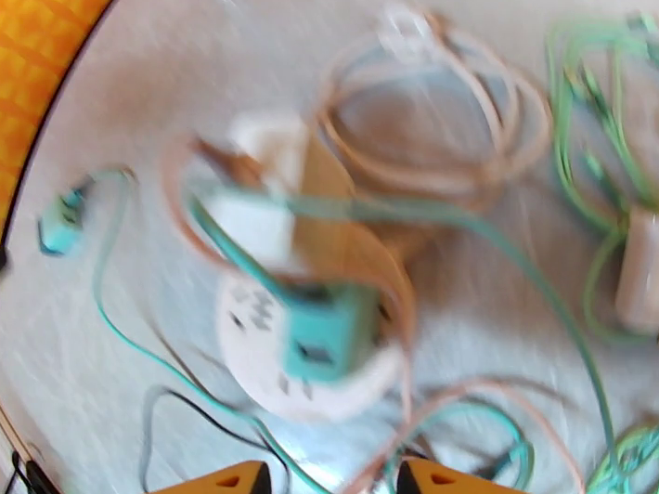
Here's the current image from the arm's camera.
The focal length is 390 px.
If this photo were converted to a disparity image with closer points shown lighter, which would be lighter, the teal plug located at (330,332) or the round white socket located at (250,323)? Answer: the teal plug
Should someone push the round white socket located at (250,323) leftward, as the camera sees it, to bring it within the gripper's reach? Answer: no
